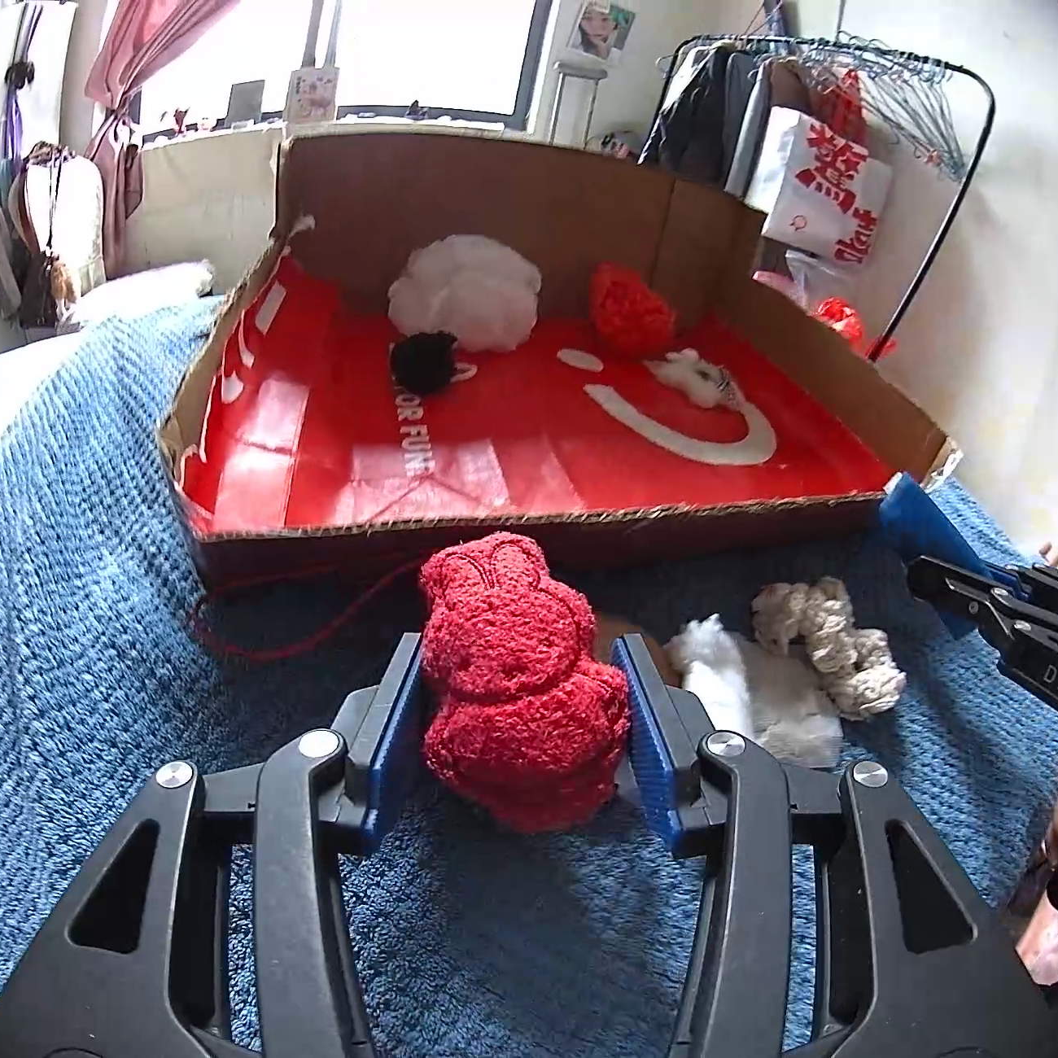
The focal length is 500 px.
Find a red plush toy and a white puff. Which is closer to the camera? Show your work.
Red plush toy: at (516, 692), depth: about 9.3 cm
White puff: at (465, 294), depth: about 27.2 cm
Comparison: 9.3 < 27.2
Closer to the camera: red plush toy
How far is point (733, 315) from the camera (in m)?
0.37
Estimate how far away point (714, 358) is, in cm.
37.6
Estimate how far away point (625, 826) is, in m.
0.12
